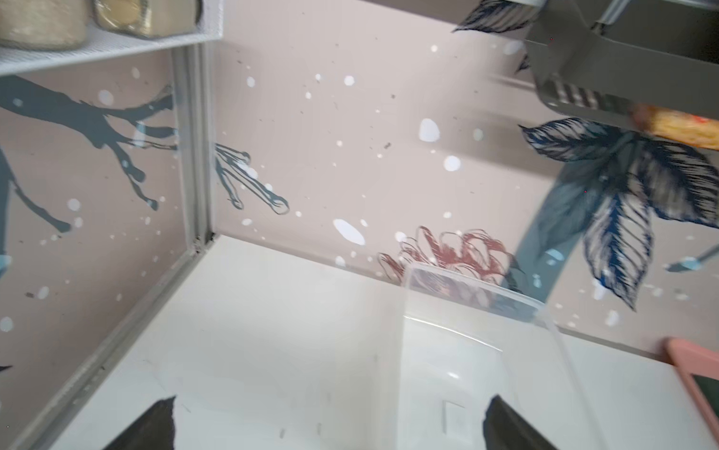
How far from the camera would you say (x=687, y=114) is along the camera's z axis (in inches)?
11.37

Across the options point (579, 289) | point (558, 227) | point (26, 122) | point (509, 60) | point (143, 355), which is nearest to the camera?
point (26, 122)

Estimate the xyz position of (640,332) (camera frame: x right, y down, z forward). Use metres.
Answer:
(0.485, 0.176, 0.605)

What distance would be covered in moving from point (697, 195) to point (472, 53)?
381 mm

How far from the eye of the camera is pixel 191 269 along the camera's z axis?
47.5 cm

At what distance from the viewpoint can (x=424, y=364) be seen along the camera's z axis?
17.47 inches

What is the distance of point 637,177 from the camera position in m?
0.499

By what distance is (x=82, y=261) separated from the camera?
1.112 feet

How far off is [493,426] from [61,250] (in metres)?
0.416

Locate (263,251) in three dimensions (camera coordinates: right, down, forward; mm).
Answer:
(-169, 44, 543)

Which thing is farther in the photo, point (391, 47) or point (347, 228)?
point (347, 228)

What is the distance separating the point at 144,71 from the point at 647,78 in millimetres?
502

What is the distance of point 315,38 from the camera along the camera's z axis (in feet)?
1.434

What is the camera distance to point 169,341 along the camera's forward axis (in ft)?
1.230

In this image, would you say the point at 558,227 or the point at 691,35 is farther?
the point at 558,227

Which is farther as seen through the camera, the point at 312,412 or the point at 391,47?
the point at 391,47

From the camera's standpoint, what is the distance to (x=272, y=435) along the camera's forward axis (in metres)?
0.325

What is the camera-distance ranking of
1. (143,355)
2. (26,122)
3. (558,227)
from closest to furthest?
(26,122) → (143,355) → (558,227)

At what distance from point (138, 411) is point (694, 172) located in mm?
756

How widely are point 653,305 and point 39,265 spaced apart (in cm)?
87.4

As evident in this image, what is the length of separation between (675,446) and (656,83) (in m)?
0.439

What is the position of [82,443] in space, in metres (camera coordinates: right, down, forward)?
(-0.262, 0.194, 0.276)

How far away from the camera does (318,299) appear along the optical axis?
48.8 centimetres
